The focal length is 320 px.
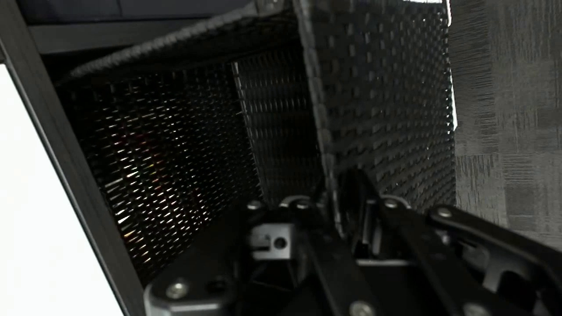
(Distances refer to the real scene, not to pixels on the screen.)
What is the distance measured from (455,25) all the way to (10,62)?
130.4 cm

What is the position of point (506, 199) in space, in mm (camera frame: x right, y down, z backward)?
(870, 158, -1260)

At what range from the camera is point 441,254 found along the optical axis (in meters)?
0.09

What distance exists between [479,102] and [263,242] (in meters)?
1.33

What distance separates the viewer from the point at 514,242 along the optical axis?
111mm

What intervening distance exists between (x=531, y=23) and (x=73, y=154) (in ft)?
4.32

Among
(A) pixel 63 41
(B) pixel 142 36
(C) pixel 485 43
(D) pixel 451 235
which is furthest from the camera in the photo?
(C) pixel 485 43

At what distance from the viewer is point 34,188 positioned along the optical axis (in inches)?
7.67

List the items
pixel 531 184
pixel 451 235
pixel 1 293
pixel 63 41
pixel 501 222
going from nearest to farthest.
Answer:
pixel 451 235 → pixel 1 293 → pixel 63 41 → pixel 531 184 → pixel 501 222

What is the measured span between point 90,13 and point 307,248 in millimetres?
243

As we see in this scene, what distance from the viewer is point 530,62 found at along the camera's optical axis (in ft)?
3.51

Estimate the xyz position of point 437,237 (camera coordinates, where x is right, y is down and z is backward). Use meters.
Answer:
(0.050, 0.025, -0.104)

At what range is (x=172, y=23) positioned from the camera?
0.921 ft

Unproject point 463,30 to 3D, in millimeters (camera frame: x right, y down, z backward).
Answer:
(638, -456, -1142)

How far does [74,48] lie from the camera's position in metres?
0.22

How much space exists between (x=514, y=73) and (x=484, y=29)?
0.18 meters

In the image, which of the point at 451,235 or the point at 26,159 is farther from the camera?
the point at 26,159

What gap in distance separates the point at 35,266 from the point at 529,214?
151.4 centimetres

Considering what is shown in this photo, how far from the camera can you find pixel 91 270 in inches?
8.64

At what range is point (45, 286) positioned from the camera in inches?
7.86

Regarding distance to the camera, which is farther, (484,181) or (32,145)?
(484,181)

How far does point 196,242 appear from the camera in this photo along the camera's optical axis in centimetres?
10.3

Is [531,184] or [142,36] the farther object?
[531,184]
